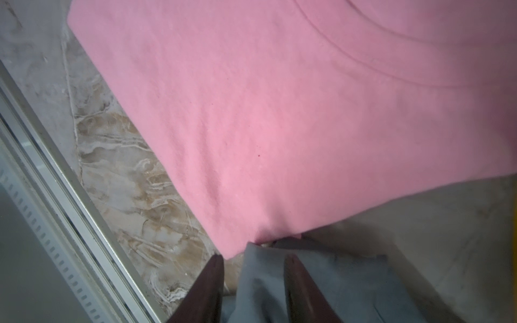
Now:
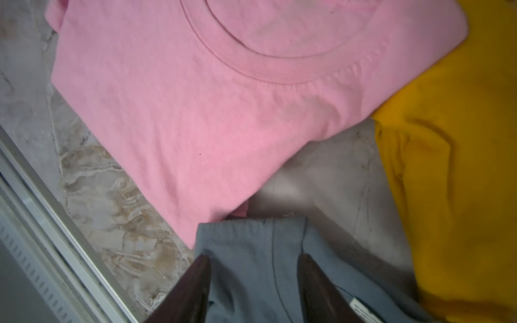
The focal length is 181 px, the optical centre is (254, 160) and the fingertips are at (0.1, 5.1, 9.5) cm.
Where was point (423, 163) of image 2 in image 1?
out of view
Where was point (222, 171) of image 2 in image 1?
[286, 183]
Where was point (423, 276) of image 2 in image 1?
out of view
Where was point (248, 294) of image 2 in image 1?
out of view
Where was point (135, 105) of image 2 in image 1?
[178, 75]
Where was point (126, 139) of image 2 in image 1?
[162, 117]
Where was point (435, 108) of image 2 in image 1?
out of view
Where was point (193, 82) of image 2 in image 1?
[267, 56]
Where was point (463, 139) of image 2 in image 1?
out of view
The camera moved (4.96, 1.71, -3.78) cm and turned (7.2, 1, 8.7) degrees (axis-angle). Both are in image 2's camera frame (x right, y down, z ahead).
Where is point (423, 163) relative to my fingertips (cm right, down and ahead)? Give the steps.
Match in image 1: out of view, so can't triangulate
Estimated depth ~ 11.2 cm
Right of the camera = (x - centre x) * depth / focal length = (423 - 254) * 11.2 / 181 = 10.5 cm
Down from the camera = (y - centre y) * depth / focal length = (163 - 160) * 11.2 / 181 = 0.2 cm
From the fingertips = (right, down, depth) - fingertips = (10.5, 0.2, 11.2) - (0.1, 5.1, 9.5) = (10.4, -4.9, 1.7) cm
Between the fingers? no
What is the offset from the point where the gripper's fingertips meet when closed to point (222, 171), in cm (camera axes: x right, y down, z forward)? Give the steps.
Match in image 1: (286, 183)
Lens distortion: small
Corrected for the turn = (286, 183) rotated by (-7.2, -1, -8.7) degrees = (288, 201)
Parallax in x = 288 - 222 = 66 px
Pixels from centre = 288 - 254 = 34 px
Depth = (focal length * move right - pixels from centre * move ahead) / parallax = (181 * 4.96 - 34 * (-3.78)) / 66 = (897.76 - (-128.52)) / 66 = 1026.28 / 66 = 15.5 cm
Right of the camera ~ -2.8 cm
Down from the camera ~ 0.8 cm
From the fingertips = (right, down, depth) - fingertips = (-2.8, 0.8, 15.5) - (0.1, 5.1, 9.5) = (-2.9, -4.3, 6.0) cm
Between the fingers? no
